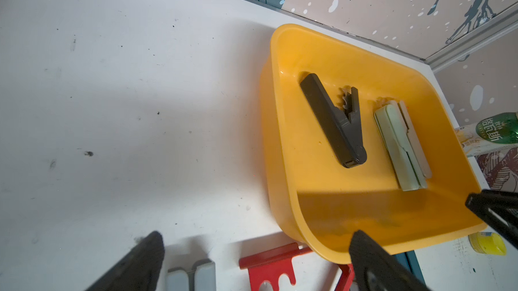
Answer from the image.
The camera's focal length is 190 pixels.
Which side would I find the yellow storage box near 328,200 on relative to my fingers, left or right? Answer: Right.
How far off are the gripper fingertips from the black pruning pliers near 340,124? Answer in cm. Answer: 22.3 cm.
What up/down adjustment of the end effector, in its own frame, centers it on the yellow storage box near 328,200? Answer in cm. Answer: Down by 10.3 cm.
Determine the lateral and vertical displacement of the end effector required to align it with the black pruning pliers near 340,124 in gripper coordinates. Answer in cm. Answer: Right by 12.0 cm, down by 2.8 cm.
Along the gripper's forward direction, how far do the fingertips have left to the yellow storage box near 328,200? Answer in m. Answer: 0.125 m.
